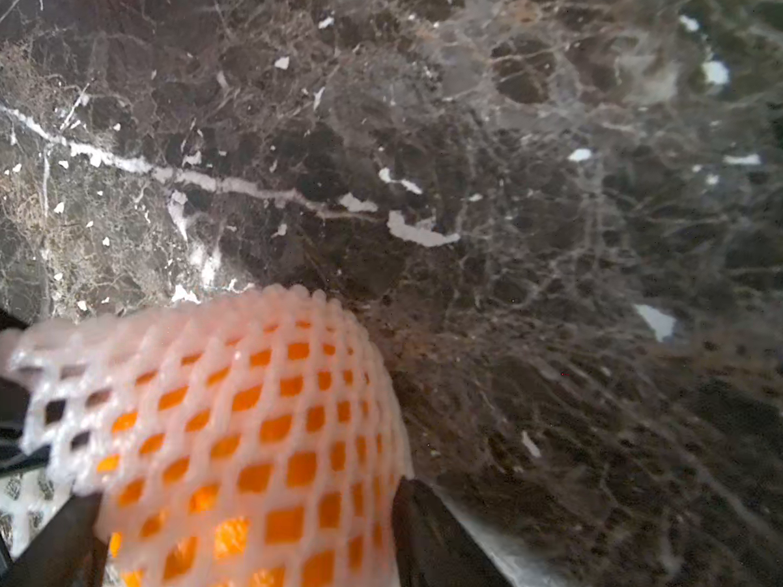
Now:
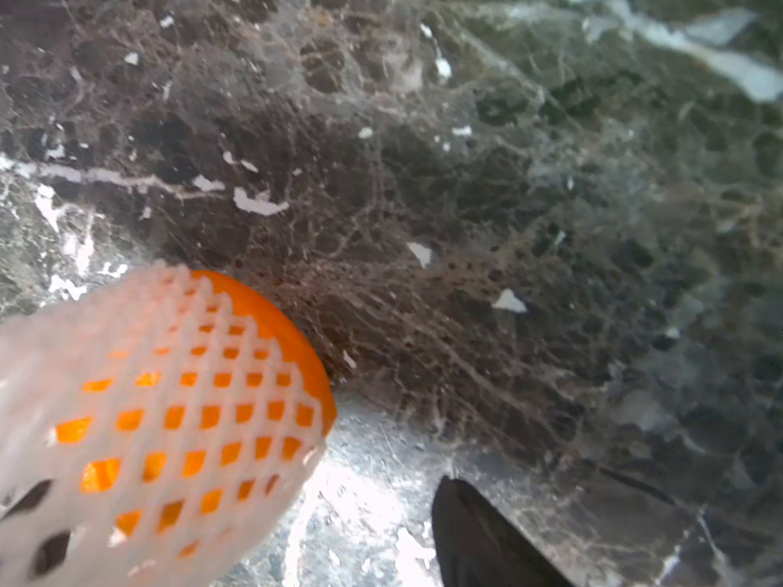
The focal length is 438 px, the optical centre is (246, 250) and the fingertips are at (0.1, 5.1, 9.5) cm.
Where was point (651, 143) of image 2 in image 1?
out of view
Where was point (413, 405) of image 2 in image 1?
[627, 527]
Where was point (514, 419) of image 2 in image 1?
out of view
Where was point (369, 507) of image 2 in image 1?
out of view
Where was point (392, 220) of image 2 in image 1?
[613, 272]
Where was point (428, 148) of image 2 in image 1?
[680, 180]
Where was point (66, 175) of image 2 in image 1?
[201, 183]
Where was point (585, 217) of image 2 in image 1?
out of view
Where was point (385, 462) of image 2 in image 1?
out of view
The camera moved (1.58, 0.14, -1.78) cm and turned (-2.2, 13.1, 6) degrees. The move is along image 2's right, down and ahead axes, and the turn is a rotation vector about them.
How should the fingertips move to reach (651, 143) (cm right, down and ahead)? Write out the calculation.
In image 1: out of view, so can't triangulate
Depth ≈ 11.9 cm
Right of the camera ≈ 11.0 cm
Down from the camera ≈ -2.7 cm
From the fingertips = (right, down, depth) - fingertips = (11.0, -2.7, 11.9) - (0.1, 5.1, 9.5) = (10.9, -7.8, 2.4) cm
Would the fingertips close on that exact spot? no
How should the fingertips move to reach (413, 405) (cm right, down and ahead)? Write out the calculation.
In image 1: (627, 527)
Lens distortion: small
With the camera's turn undone = (627, 527) rotated by (2.2, -13.1, -6) degrees = (493, 436)
Disparity in x = 493 - 413 = 80 px
Pixels from centre = 493 - 246 = 247 px
Depth = (focal length × move right - pixels from centre × move ahead) / disparity = (438 × 1.58 - 247 × (-1.78)) / 80 = (692.04 - (-439.66)) / 80 = 1131.7 / 80 = 14.1 cm
Right of the camera ≈ 5.4 cm
Down from the camera ≈ 4.6 cm
From the fingertips = (right, down, depth) - fingertips = (5.4, 4.6, 14.1) - (0.1, 5.1, 9.5) = (5.3, -0.5, 4.6) cm
Would the fingertips close on that exact spot? no
